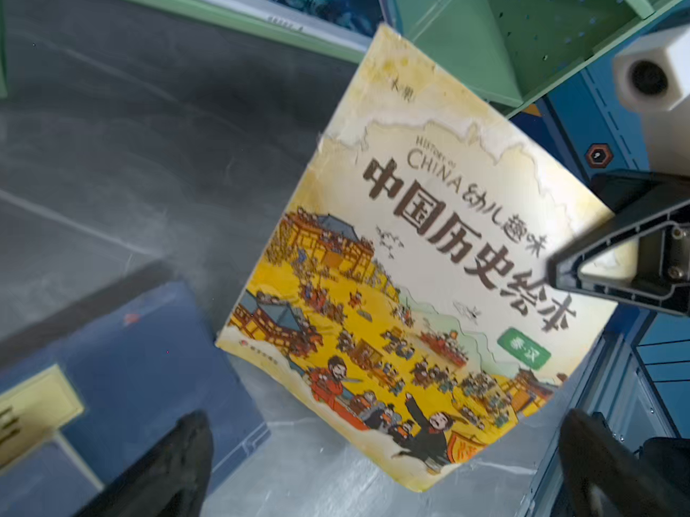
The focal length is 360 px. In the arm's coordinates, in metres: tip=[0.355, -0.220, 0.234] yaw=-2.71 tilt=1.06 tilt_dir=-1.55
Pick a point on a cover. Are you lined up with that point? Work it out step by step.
Cover: at (398, 314)
Going straight down, the gripper lands at: (196, 426)
Error right in the picture ≈ 0.066 m
Error up in the picture ≈ 0.055 m
Picture right, in the arm's axes = (cos(yaw), sin(yaw)) = (cos(-2.71), sin(-2.71)) = (-0.908, -0.418)
Picture up, in the arm's axes = (-sin(yaw), cos(yaw)) = (0.418, -0.908)
Move = error right × picture right + error up × picture up = 0.066 × (-0.908, -0.418) + 0.055 × (0.418, -0.908) = (-0.037, -0.078) m
Goal = tip + move = (0.355, -0.220) + (-0.037, -0.078) = (0.318, -0.298) m
Distance to move = √((-0.037)² + (-0.078)²) = 0.086 m
Lined up (within 0.02 m)? 0.086 ≥ 0.02, so no
